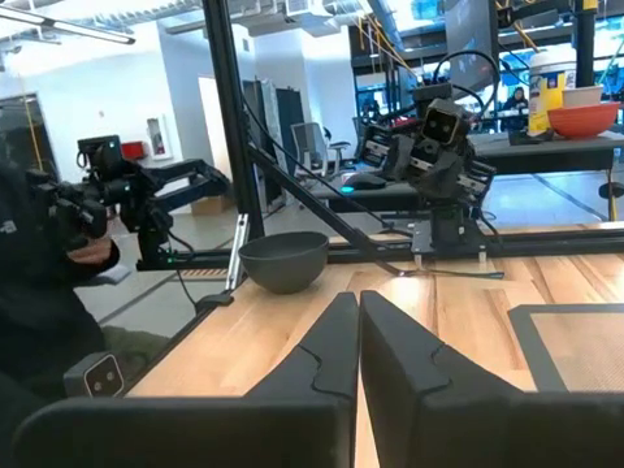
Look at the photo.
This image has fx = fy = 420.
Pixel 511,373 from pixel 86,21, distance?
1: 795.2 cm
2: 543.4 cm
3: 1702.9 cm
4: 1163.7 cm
2

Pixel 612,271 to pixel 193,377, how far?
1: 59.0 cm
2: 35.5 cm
1

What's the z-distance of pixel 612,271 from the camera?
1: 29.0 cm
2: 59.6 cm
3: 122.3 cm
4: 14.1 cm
2

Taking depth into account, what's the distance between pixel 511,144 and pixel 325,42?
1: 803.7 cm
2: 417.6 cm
2

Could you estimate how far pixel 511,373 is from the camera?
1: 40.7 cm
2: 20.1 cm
1

